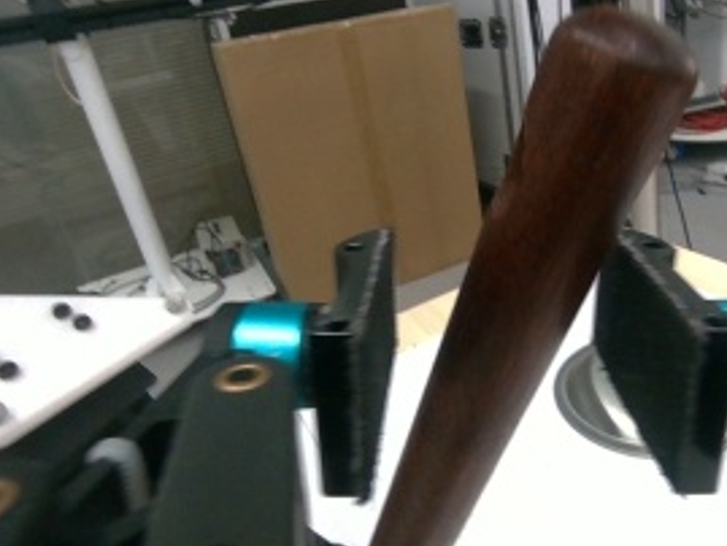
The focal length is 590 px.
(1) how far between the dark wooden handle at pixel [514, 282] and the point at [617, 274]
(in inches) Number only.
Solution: 1.1
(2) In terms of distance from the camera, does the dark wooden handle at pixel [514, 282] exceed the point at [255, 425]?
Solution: yes
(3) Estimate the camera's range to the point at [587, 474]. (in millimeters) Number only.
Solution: 383
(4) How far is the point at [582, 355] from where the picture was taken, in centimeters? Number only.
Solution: 48.6
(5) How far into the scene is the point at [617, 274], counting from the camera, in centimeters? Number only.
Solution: 10.5
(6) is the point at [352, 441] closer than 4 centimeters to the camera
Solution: no
